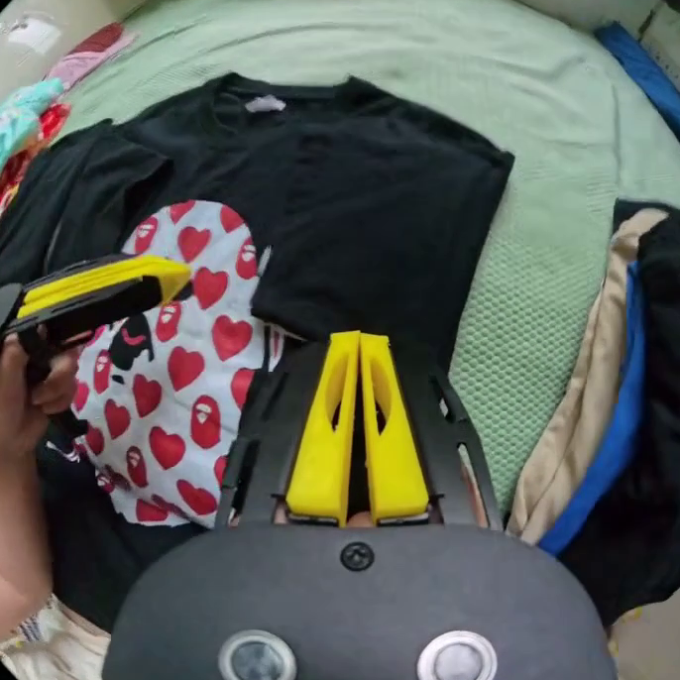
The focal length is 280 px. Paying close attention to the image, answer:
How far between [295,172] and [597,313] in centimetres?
29.0

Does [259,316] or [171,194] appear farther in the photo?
[171,194]

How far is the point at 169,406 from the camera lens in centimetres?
21.1

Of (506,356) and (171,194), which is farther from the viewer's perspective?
(171,194)

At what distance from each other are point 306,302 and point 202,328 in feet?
0.315

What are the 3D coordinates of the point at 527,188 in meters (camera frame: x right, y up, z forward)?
(0.183, 0.152, 0.210)

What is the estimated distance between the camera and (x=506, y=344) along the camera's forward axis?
0.642 ft

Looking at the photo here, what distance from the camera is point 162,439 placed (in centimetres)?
20.7

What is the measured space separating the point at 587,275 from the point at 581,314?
0.141 feet

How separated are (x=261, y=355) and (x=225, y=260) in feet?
0.300

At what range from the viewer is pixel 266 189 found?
233 millimetres

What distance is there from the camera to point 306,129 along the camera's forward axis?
23.6 centimetres

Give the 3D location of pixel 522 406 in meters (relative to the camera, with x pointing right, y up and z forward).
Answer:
(0.147, -0.054, 0.189)

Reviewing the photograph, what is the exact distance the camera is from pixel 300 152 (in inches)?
9.17

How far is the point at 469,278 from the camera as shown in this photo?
7.55 inches

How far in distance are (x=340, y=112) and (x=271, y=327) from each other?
0.242 meters

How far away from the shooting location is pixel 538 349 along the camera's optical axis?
19.2cm

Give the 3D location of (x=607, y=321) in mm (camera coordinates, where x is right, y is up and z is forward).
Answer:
(202, 15, 148)

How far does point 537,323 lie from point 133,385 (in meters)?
0.364

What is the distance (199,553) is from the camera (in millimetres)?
44
